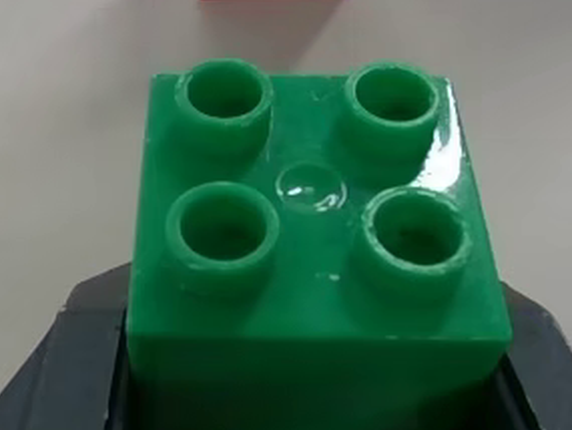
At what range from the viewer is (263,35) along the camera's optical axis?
0.559 ft

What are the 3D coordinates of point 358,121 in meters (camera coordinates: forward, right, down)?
(0.078, 0.007, -0.009)

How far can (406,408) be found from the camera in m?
0.072

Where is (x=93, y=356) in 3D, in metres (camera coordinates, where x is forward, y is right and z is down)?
(0.067, -0.017, 0.012)

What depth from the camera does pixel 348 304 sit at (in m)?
0.067

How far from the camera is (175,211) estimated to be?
68 mm

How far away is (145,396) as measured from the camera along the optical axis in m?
0.071

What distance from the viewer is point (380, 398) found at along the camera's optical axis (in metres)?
0.071

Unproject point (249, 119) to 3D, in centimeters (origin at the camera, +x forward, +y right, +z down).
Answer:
(7.5, -0.4, -0.9)

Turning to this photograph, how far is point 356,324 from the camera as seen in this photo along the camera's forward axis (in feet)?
0.216

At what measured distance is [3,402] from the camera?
6.3 cm

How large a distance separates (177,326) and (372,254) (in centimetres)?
1.7

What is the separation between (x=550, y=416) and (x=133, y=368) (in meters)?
0.035

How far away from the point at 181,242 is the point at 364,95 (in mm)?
28

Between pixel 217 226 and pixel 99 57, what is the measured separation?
0.108m

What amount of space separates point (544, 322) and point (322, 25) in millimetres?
111

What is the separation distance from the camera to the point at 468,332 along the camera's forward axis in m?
0.066
